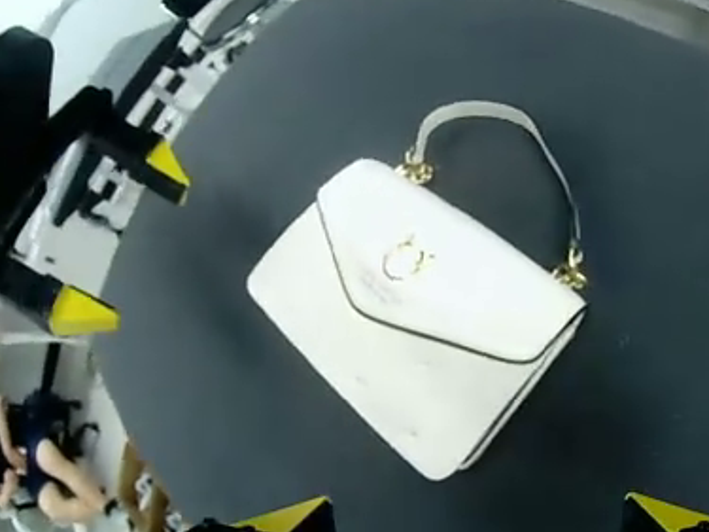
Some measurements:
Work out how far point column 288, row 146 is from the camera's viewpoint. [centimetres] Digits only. 41.9
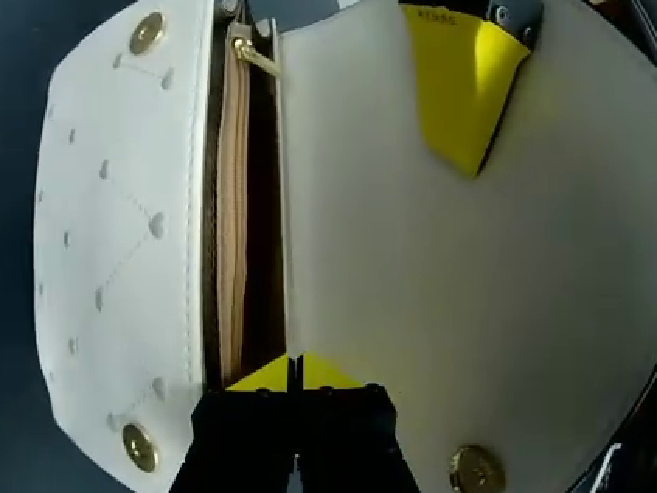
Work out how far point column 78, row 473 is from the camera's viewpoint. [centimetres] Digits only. 13.8
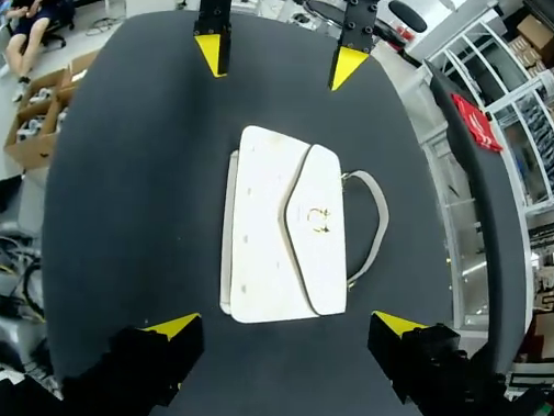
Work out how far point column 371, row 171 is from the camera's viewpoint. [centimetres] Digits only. 36.9
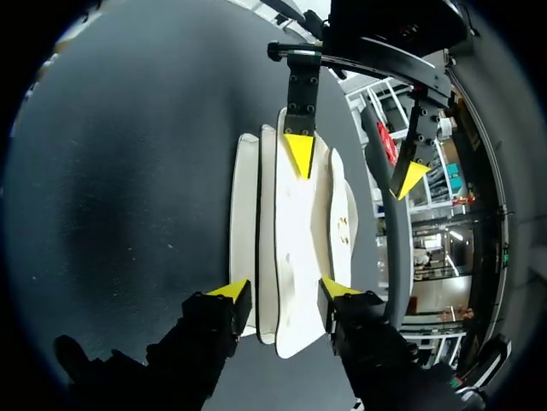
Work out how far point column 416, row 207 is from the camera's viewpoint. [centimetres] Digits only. 202.2
